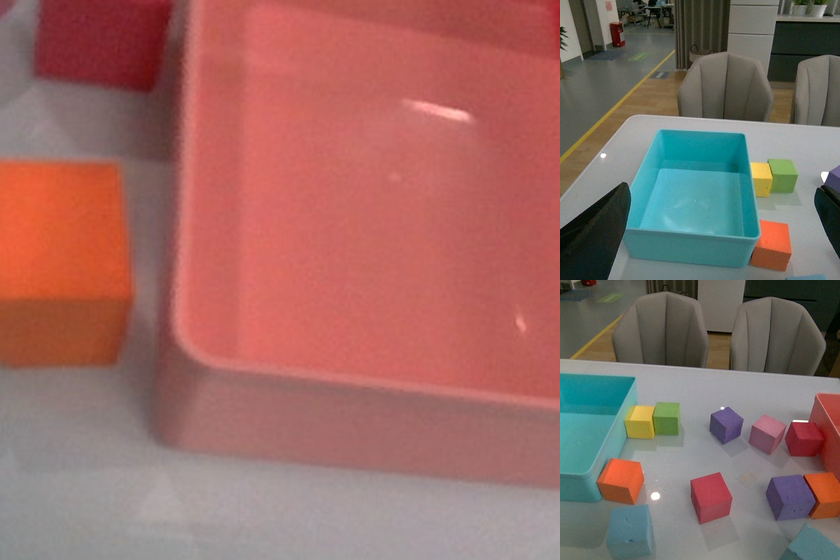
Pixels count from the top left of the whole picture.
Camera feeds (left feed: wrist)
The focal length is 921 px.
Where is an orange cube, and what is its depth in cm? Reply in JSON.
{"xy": [51, 259], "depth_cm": 32.6}
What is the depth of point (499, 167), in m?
0.482
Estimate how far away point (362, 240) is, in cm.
44.0
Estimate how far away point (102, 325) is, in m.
0.345
